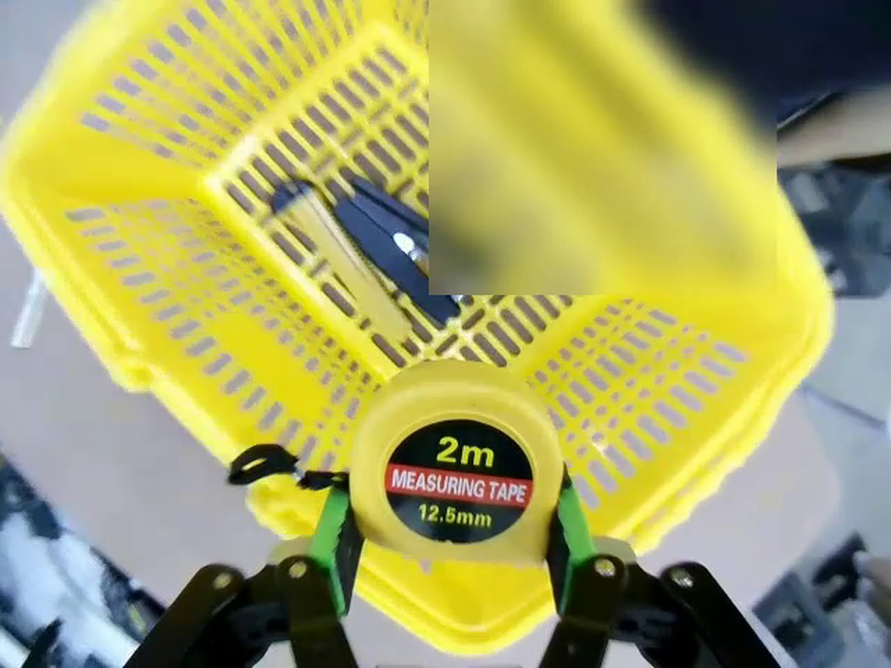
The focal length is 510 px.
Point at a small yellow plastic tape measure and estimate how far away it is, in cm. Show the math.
Location: (455, 466)
Opposite edges: (353, 456), (563, 464)
Apparent span = sqrt((563 - 353)^2 + (464 - 456)^2) = 210 px
Actual span ≈ 5.2 cm
Distance = focal length * actual span / apparent span = 510 * 5.2 / 210 = 12.6 cm
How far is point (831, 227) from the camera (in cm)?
94.2
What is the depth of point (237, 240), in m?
0.33
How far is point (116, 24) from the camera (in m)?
0.16
